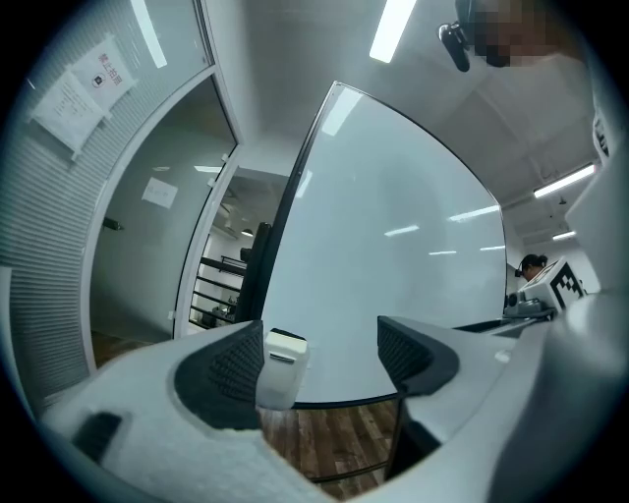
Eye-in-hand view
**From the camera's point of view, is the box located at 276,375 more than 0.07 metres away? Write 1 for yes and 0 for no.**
1

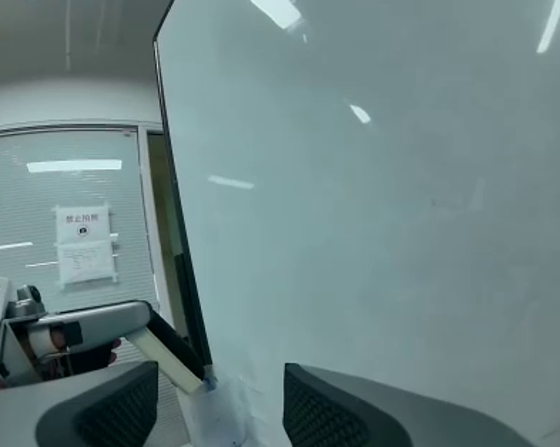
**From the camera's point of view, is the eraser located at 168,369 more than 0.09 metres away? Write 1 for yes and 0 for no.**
1

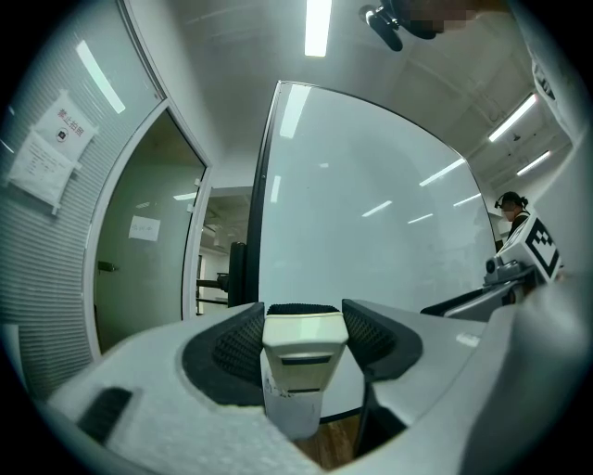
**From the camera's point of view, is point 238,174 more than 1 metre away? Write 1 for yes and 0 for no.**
1

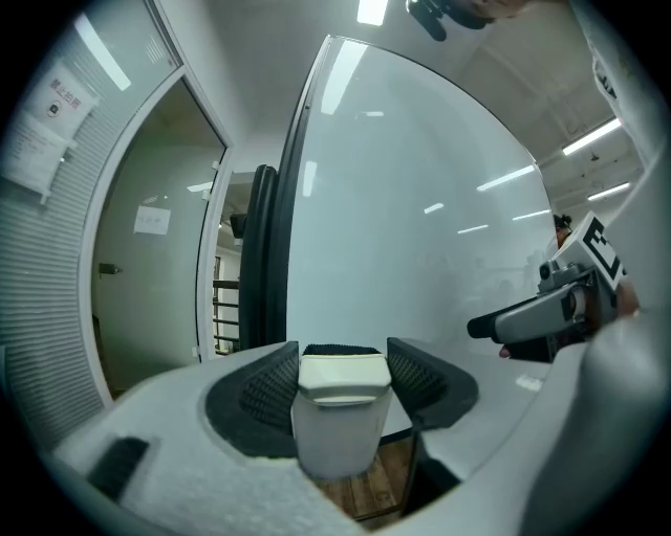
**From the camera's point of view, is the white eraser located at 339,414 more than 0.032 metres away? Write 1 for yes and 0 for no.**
1

